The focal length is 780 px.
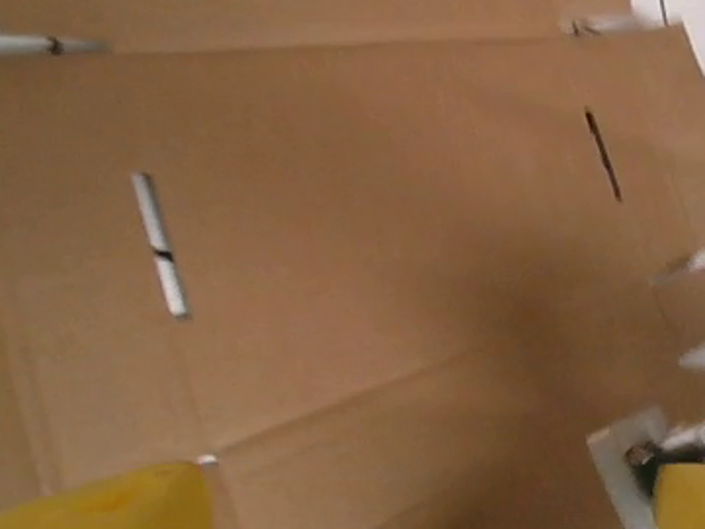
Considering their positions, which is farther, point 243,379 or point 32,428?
point 243,379

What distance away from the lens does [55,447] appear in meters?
0.266

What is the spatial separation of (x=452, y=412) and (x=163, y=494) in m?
0.275

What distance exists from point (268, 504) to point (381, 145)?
171 millimetres

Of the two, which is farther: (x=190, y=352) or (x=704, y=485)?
(x=190, y=352)

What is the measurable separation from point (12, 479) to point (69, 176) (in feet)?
0.348

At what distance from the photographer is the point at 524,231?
40.3 cm

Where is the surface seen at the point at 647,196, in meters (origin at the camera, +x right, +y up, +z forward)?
(0.185, 0.043, 0.468)

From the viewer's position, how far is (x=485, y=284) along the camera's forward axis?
0.379 m

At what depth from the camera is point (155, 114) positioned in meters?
0.316

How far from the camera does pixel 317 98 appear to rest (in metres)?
0.360

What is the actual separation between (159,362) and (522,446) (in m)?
0.174

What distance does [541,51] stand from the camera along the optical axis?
1.492 feet

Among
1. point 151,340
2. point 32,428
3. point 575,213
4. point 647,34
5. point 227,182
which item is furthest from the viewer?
point 647,34

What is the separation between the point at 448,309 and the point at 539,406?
0.068 metres

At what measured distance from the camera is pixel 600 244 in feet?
1.416

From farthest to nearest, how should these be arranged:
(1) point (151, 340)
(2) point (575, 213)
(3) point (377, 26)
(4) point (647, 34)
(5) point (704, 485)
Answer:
(4) point (647, 34) > (2) point (575, 213) > (3) point (377, 26) > (1) point (151, 340) > (5) point (704, 485)

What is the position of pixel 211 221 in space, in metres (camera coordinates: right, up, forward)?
(-0.056, 0.018, 0.316)

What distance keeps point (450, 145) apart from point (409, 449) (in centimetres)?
15.6

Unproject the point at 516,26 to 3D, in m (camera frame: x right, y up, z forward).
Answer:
(0.099, 0.143, 0.450)

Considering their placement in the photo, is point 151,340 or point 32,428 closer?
point 32,428

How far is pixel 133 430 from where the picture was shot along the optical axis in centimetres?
27.9

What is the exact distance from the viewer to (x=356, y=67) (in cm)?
37.7
